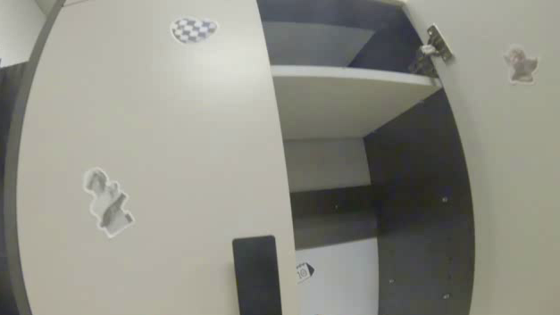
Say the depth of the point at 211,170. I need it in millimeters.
About 230 mm.
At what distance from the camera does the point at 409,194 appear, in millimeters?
About 451 mm.
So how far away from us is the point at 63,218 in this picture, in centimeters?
About 19.0 cm.
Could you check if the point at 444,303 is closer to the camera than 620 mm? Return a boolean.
True
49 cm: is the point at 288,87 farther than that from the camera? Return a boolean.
False
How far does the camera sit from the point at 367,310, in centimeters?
About 53.2 cm.
